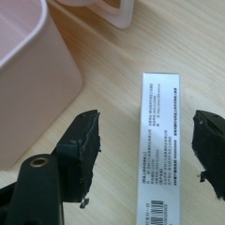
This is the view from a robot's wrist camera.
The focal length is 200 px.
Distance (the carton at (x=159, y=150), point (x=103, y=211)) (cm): 11.9
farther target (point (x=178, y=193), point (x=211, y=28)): point (x=211, y=28)
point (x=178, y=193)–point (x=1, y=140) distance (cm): 15.3
